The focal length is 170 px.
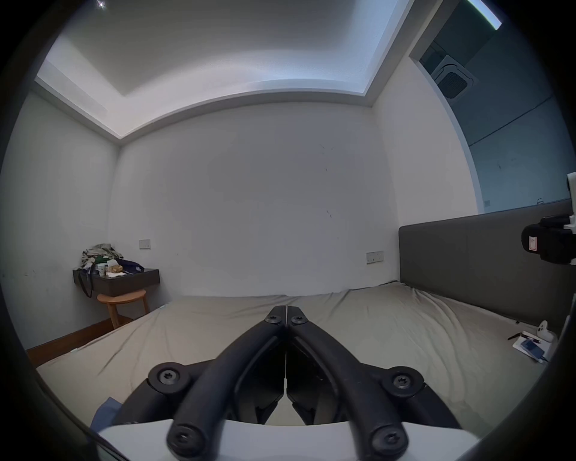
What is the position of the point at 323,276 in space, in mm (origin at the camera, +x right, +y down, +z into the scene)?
(289, 369, 1342)

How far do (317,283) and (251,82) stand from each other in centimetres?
209.8

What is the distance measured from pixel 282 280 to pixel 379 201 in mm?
1088

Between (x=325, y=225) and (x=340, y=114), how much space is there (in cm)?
117.9

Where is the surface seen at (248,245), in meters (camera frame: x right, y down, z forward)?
(-0.324, 0.111, 1.351)

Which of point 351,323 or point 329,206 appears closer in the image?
point 351,323

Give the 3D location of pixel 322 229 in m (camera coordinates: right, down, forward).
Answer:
(0.280, -0.018, 1.366)

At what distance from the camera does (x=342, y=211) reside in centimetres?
137.5

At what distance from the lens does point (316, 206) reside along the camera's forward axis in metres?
1.377

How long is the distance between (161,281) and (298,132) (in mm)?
1942

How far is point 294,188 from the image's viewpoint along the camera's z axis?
1.385m

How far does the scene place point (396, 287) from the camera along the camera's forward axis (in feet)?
3.859

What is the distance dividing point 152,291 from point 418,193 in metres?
2.584

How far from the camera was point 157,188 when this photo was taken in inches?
53.81

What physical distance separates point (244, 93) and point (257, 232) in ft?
4.503

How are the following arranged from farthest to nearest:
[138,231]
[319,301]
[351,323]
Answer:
[138,231] > [319,301] > [351,323]

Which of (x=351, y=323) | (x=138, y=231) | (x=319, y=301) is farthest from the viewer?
(x=138, y=231)

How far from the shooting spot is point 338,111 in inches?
56.53

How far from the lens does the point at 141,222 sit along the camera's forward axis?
134.2 centimetres

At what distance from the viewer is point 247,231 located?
1358 mm

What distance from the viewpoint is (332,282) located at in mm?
1340

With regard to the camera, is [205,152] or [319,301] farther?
[205,152]

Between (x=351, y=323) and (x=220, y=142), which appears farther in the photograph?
(x=220, y=142)
